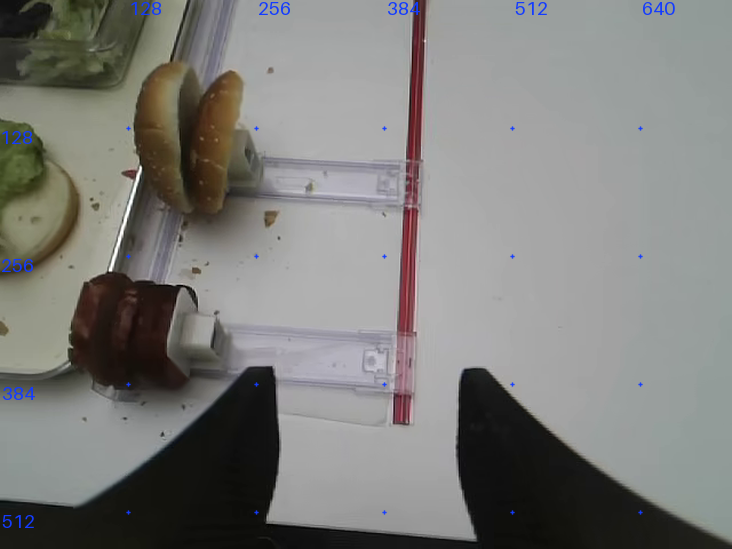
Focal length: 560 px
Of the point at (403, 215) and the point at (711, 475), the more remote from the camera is the point at (403, 215).
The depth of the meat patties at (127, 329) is 29 centimetres.
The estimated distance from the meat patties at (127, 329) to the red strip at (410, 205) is 20 centimetres.
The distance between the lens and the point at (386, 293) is 37 centimetres.
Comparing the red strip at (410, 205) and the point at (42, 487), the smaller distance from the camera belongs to the point at (42, 487).
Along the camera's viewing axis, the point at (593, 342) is 35 centimetres out.
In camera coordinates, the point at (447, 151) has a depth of 42 centimetres.
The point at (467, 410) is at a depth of 11 centimetres.
